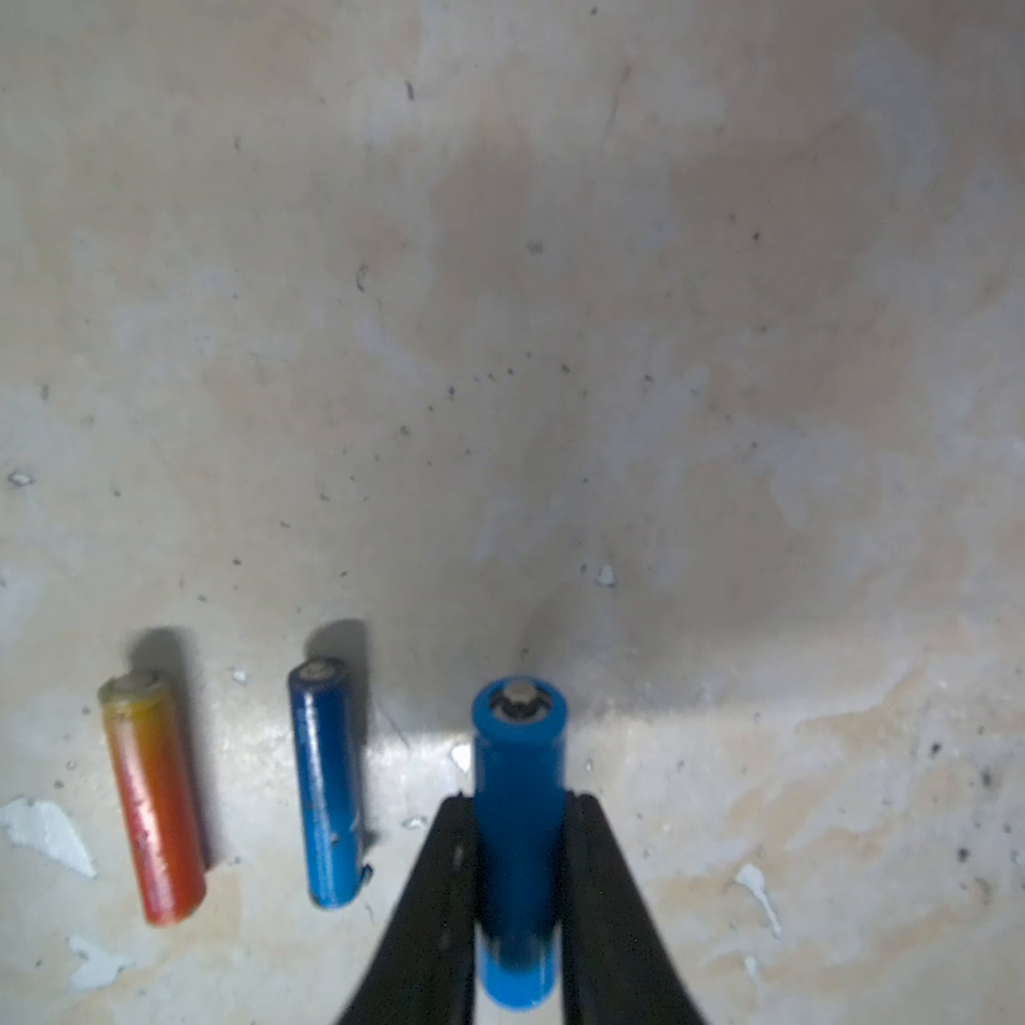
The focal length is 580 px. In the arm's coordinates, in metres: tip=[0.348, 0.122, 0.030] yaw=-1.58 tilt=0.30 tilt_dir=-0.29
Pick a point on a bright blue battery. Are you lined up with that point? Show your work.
Bright blue battery: at (518, 744)
Going straight down, the gripper lands at: (495, 832)
Offset right in the image ≈ 0.002 m
Offset up in the image ≈ 0.025 m
Image right, in the arm's axes = (cos(yaw), sin(yaw)) = (cos(-1.58), sin(-1.58)) = (-0.009, -1.000)
Image up, in the arm's axes = (-sin(yaw), cos(yaw)) = (1.000, -0.009)
Move = offset right · image right + offset up · image up = 0.002 · (-0.009, -1.000) + 0.025 · (1.000, -0.009) = (0.025, -0.002) m
Target = tip + move = (0.348, 0.122) + (0.025, -0.002) = (0.373, 0.120) m
Distance to move = √(0.025² + (-0.002)²) = 0.025 m
Lined up (within 0.02 m)? 0.025 ≥ 0.02, so no
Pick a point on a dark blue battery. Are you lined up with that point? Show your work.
Dark blue battery: at (327, 781)
Going straight down, the gripper lands at: (495, 832)
Offset right in the image ≈ -0.028 m
Offset up in the image ≈ 0.006 m
Image right, in the arm's axes = (cos(yaw), sin(yaw)) = (cos(-1.58), sin(-1.58)) = (-0.009, -1.000)
Image up, in the arm's axes = (-sin(yaw), cos(yaw)) = (1.000, -0.009)
Move = offset right · image right + offset up · image up = -0.028 · (-0.009, -1.000) + 0.006 · (1.000, -0.009) = (0.006, 0.028) m
Target = tip + move = (0.348, 0.122) + (0.006, 0.028) = (0.354, 0.150) m
Distance to move = √(0.006² + 0.028²) = 0.029 m
Lined up (within 0.02 m)? 0.029 ≥ 0.02, so no
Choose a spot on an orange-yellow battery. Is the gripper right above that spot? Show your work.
Orange-yellow battery: at (154, 795)
Going straight down, the gripper lands at: (495, 832)
Offset right in the image ≈ -0.057 m
Offset up in the image ≈ 0.004 m
Image right, in the arm's axes = (cos(yaw), sin(yaw)) = (cos(-1.58), sin(-1.58)) = (-0.009, -1.000)
Image up, in the arm's axes = (-sin(yaw), cos(yaw)) = (1.000, -0.009)
Move = offset right · image right + offset up · image up = -0.057 · (-0.009, -1.000) + 0.004 · (1.000, -0.009) = (0.005, 0.057) m
Target = tip + move = (0.348, 0.122) + (0.005, 0.057) = (0.353, 0.179) m
Distance to move = √(0.005² + 0.057²) = 0.057 m
Lined up (within 0.02 m)? 0.057 ≥ 0.02, so no
